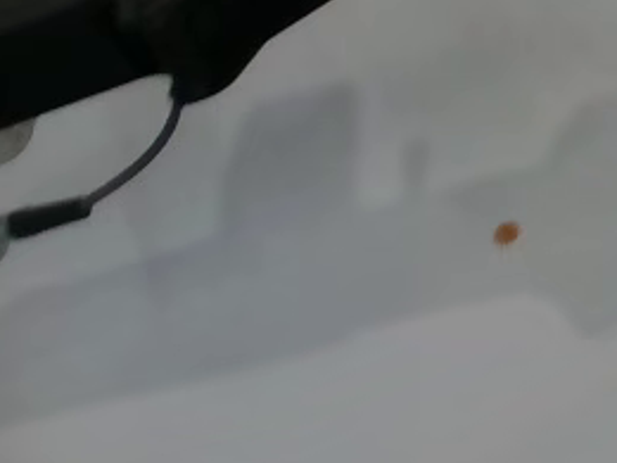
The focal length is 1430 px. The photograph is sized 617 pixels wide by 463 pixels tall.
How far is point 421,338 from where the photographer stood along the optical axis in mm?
493

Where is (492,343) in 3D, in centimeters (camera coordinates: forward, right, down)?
(47.8, 6.1, 3.7)

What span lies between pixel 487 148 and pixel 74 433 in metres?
0.182

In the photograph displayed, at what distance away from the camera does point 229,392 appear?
0.518m

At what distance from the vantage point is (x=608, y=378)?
0.450m

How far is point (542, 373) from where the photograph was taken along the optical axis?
1.517ft

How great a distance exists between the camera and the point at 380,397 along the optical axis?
486 millimetres

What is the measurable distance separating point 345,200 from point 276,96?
7.5cm

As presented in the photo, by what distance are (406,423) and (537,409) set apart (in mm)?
45

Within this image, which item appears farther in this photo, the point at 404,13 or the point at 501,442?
the point at 404,13

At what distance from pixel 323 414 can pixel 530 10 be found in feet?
0.605

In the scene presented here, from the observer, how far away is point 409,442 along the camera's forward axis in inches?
18.52

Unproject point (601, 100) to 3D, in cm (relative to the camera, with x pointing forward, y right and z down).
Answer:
(51.8, 10.7, -4.8)

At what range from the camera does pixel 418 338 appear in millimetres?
493

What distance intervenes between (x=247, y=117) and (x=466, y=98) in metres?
0.099

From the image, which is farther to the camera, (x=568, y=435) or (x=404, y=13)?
(x=404, y=13)

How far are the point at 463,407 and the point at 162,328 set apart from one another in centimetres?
13.5

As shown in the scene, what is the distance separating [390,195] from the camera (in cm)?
53.8

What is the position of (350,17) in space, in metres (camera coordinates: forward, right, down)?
(0.610, 0.017, -0.091)

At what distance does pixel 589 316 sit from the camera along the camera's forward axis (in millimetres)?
466
